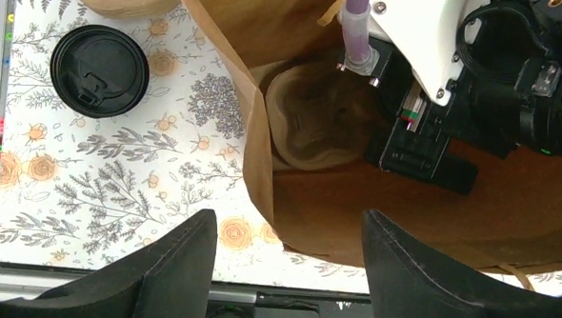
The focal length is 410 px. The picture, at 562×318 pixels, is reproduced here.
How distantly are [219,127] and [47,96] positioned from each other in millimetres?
188

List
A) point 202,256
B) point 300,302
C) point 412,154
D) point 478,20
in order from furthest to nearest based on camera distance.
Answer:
point 300,302, point 412,154, point 478,20, point 202,256

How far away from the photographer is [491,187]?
280 mm

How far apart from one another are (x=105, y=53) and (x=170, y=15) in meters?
0.080

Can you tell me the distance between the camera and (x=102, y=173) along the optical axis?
453 millimetres

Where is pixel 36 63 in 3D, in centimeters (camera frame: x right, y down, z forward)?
(-26.3, -10.3, 44.8)

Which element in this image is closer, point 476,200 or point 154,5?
point 476,200

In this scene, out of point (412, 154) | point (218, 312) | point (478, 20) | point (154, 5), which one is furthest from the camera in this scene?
point (218, 312)

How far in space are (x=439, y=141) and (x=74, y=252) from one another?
0.402 meters

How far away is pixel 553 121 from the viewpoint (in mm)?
182

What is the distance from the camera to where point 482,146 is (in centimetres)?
23.8

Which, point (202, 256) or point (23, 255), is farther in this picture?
point (23, 255)

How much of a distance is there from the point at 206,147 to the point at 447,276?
0.393 m

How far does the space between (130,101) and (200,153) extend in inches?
3.53

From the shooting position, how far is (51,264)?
1.489 feet

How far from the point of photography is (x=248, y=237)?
459 millimetres

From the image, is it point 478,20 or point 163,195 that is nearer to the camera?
point 478,20

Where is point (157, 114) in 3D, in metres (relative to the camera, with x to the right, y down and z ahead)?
(-0.135, -0.048, 0.453)

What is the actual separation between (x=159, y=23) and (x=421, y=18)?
0.346 meters

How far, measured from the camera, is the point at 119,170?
45.3cm

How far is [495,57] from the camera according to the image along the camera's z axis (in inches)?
8.20

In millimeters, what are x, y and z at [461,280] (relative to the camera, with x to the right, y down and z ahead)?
(35, 24, 78)

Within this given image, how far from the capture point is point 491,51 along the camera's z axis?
20.9 centimetres
